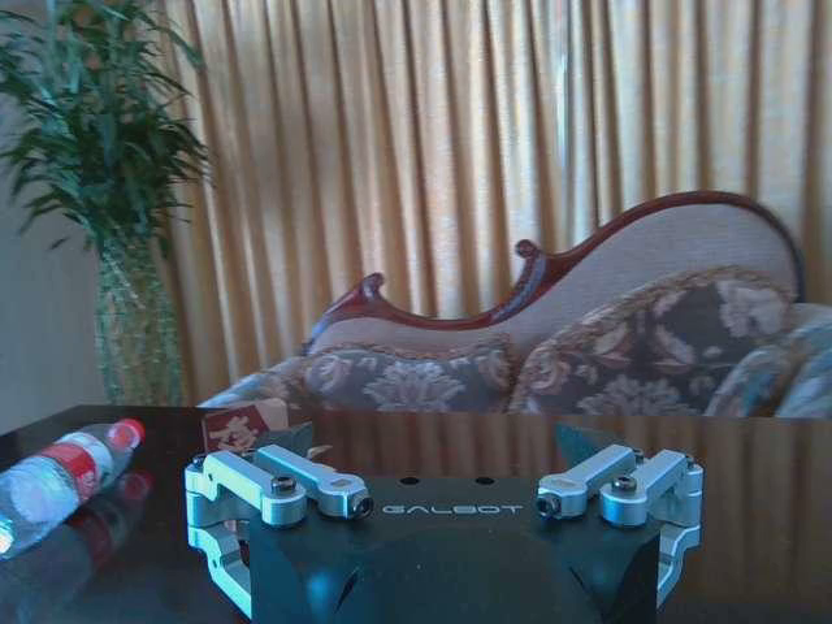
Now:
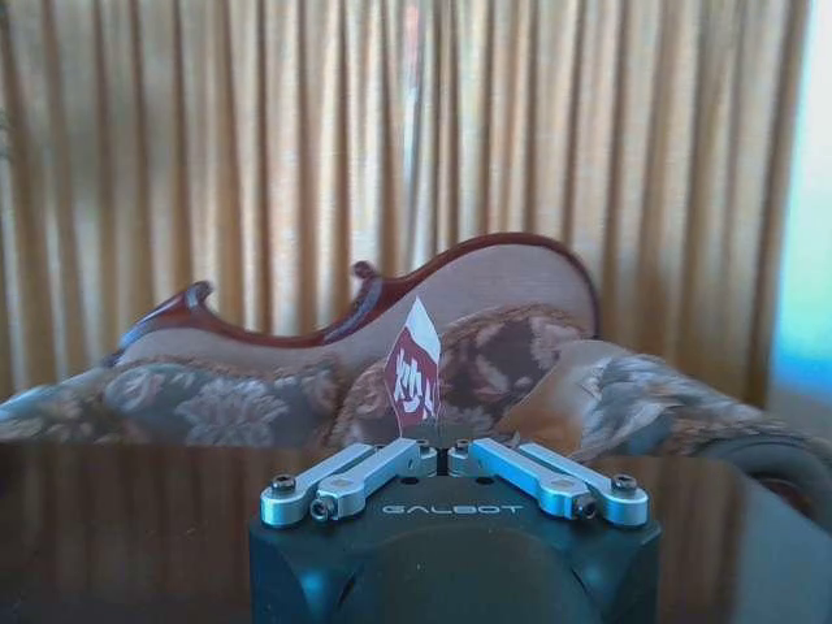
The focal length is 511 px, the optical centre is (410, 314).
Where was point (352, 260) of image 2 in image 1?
[512, 241]
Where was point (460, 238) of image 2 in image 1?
[625, 206]
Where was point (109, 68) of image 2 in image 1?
[281, 92]
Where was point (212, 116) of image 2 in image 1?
[369, 119]
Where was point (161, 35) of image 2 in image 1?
[321, 54]
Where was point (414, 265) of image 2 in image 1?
[576, 239]
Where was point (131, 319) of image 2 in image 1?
[317, 312]
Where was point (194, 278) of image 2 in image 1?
[365, 272]
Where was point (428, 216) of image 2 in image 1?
[587, 186]
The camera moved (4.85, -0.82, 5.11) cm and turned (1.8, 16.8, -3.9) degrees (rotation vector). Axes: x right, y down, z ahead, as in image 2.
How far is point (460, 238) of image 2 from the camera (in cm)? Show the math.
In image 1: (625, 206)
Lens distortion: small
With the camera's turn undone = (625, 206) rotated by (-1.8, -16.8, 3.9) degrees = (469, 239)
Shift in x = 469 - 460 = 9 px, too small to triangulate
Depth ≈ 226.1 cm
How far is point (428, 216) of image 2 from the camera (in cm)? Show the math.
In image 1: (587, 186)
Lens distortion: small
With the camera's turn undone = (587, 186) rotated by (-1.8, -16.8, 3.9) degrees = (437, 216)
Shift in x = 437 - 428 = 9 px, too small to triangulate
Depth ≈ 222.0 cm
